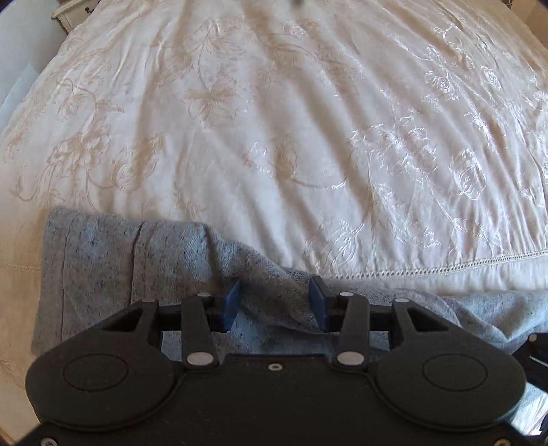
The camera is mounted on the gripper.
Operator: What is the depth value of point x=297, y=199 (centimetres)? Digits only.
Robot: 19.4
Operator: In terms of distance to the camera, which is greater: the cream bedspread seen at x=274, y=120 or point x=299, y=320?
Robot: cream bedspread seen at x=274, y=120
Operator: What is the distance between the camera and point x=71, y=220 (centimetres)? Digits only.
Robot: 15.3
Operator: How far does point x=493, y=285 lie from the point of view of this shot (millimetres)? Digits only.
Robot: 176
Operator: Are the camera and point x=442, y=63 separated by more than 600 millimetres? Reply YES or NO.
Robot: NO.
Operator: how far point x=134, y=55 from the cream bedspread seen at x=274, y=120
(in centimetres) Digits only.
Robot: 22.9
